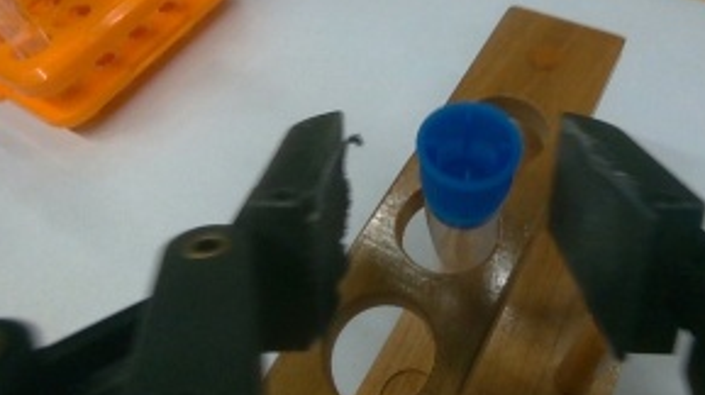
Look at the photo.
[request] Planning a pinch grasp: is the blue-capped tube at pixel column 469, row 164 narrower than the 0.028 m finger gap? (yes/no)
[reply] yes
